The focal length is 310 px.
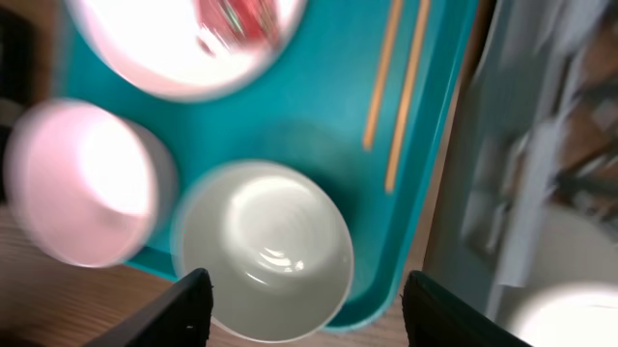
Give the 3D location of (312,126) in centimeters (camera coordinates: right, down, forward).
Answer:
(0.5, -3.5, 24.5)

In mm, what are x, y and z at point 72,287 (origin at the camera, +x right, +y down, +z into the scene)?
(-231, 115, 307)

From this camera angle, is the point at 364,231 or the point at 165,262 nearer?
the point at 364,231

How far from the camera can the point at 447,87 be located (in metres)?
0.211

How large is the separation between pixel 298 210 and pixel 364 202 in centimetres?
5.1

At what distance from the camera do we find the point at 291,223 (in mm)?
249

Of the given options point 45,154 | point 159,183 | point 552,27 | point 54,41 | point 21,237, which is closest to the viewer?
point 552,27

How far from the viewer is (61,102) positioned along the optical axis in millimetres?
293

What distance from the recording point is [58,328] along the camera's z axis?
0.314 m

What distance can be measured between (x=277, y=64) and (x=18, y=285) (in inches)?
13.73

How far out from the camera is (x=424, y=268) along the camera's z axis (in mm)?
229

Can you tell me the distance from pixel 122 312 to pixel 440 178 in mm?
310

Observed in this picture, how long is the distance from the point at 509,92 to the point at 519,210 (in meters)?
0.058

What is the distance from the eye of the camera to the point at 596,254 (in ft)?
0.452

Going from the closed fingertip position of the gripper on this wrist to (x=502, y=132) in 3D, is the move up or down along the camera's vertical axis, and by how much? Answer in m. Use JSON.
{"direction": "up", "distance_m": 0.054}

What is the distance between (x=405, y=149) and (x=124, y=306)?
29.2cm

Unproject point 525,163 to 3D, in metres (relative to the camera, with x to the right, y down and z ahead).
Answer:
(0.091, -0.004, 0.129)

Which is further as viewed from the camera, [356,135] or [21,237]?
[21,237]

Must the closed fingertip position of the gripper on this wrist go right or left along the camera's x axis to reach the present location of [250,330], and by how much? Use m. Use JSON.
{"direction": "left", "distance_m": 0.039}

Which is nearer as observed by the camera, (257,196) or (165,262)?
(257,196)

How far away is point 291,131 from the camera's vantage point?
0.815 feet

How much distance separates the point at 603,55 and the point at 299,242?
23.9 centimetres

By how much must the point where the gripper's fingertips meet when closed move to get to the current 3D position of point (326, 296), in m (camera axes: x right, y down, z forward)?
(0.014, 0.052, 0.123)

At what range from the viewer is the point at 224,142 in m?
0.261

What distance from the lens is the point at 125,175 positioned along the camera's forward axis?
0.274 m

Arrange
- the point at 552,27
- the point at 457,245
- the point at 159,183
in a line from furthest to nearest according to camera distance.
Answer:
the point at 159,183
the point at 457,245
the point at 552,27

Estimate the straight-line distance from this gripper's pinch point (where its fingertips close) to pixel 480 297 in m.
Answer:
0.093
